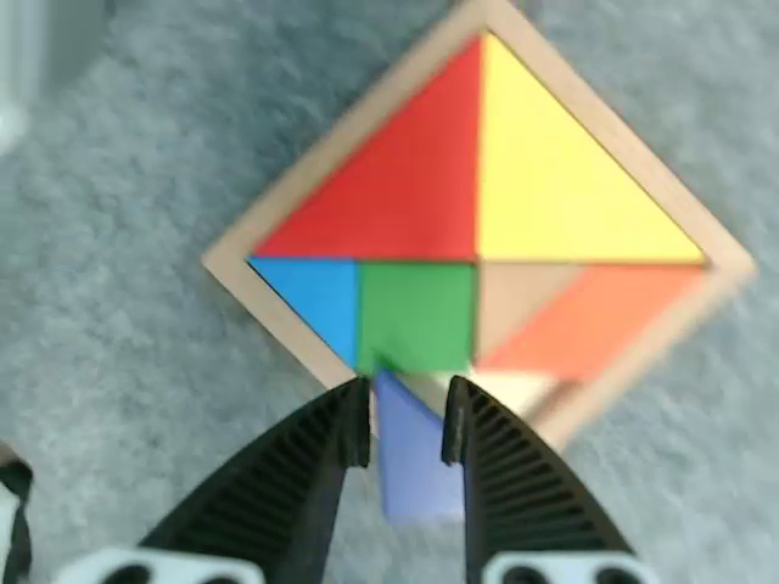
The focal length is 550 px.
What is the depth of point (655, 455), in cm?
18.1
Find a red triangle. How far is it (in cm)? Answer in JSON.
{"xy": [398, 201], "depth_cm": 16.8}
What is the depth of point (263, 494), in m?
0.090
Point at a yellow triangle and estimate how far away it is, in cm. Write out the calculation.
Pixel: (558, 201)
Opposite edges: (481, 256), (598, 144)
Size in pixels = sqrt((598 - 481)^2 + (256 - 144)^2) = 162 px
Actual size: about 4.9 cm
Distance from the camera = focal length * actual size / size in pixels = 550 * 4.9 / 162 = 16.6 cm
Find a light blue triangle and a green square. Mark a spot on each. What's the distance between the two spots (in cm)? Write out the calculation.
Light blue triangle: pixel (318, 286), depth: about 17.2 cm
Green square: pixel (415, 304), depth: about 17.1 cm
Gap in the image plane: about 3.1 cm
Depth gap = 17.2 - 17.1 = 0.1 cm
Straight-line distance = sqrt(gap in the image plane^2 + depth gap^2) = sqrt(3.1^2 + 0.1^2) = 3.1 cm
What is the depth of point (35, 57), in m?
0.174
